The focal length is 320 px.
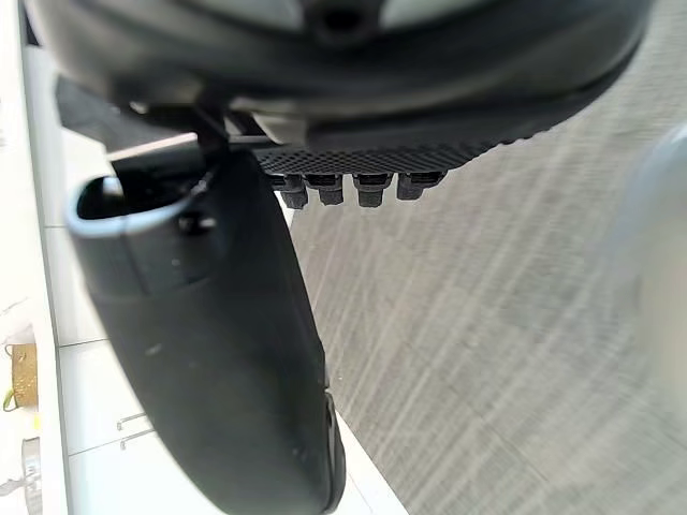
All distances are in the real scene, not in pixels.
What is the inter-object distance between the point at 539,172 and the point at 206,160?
0.693 m

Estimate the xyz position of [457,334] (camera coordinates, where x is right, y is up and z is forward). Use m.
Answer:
(0.256, -0.169, 0.763)

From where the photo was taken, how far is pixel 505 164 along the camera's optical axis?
2.158ft

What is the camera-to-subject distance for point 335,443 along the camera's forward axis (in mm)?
82

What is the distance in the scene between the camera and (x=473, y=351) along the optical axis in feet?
2.415

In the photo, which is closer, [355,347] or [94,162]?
[94,162]

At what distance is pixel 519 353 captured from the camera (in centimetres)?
66.0

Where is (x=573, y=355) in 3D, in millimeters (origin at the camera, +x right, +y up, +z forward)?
(408, -169, 587)

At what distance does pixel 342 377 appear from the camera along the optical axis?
1099 mm

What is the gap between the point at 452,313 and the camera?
2.525ft

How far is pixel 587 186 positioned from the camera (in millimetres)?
557

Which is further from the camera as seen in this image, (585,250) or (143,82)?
(585,250)

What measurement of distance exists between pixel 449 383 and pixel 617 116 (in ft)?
2.054

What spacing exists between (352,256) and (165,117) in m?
0.975

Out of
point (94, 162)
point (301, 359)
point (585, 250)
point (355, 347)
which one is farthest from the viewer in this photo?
point (355, 347)

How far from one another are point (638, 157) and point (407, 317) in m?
0.569

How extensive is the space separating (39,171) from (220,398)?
93.4 cm

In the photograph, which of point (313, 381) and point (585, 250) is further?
point (585, 250)

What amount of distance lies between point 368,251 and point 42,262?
0.825m

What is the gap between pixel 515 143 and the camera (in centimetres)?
64.0

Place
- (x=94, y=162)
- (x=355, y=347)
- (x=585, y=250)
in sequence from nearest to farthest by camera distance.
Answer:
(x=585, y=250) → (x=94, y=162) → (x=355, y=347)

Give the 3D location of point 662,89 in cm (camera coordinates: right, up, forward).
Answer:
(47.3, 26.1, 47.5)

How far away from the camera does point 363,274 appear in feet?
3.255
